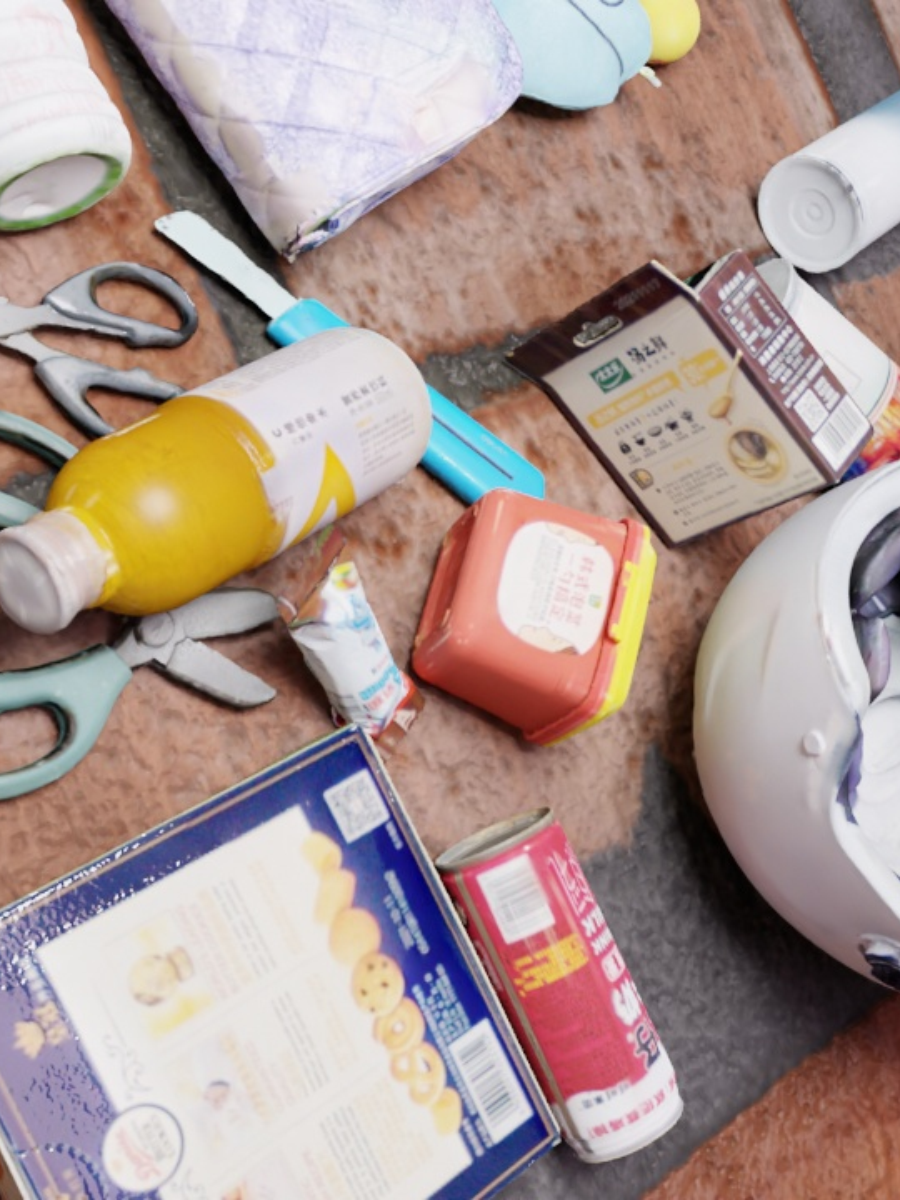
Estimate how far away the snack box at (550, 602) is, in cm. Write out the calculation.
Edge pixels: (584, 512), (527, 741)
Physical span ≈ 9.8 cm
Apparent span = √((584 - 527)² + (741 - 512)²) = 236 px
Focal length ≈ 1530 px
Distance = focal length × physical span / apparent span = 1530 × 9.8 / 236 = 63.5 cm
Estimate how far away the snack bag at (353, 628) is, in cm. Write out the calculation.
Edge pixels: (312, 566), (395, 744)
Physical span ≈ 7.6 cm
Apparent span = √((395 - 312)² + (744 - 566)²) = 196 px
Distance = focal length × physical span / apparent span = 1530 × 7.6 / 196 = 59.3 cm
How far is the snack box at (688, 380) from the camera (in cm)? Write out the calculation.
Edge pixels: (612, 285), (772, 508)
Physical span ≈ 12.4 cm
Apparent span = √((772 - 612)² + (508 - 285)²) = 274 px
Distance = focal length × physical span / apparent span = 1530 × 12.4 / 274 = 69.2 cm
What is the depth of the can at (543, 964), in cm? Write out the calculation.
Edge pixels: (489, 826), (641, 1150)
Physical span ≈ 14.4 cm
Apparent span = √((641 - 489)² + (1150 - 826)²) = 358 px
Distance = focal length × physical span / apparent span = 1530 × 14.4 / 358 = 61.5 cm
